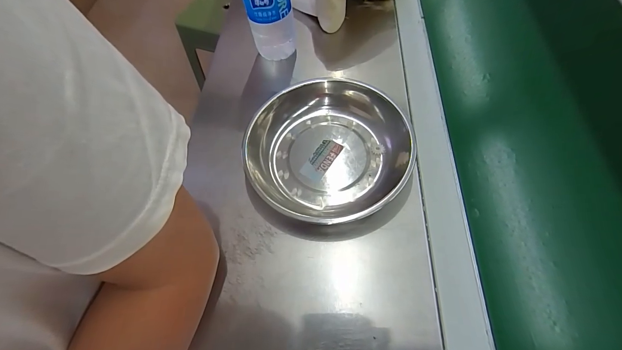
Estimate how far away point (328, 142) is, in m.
0.301
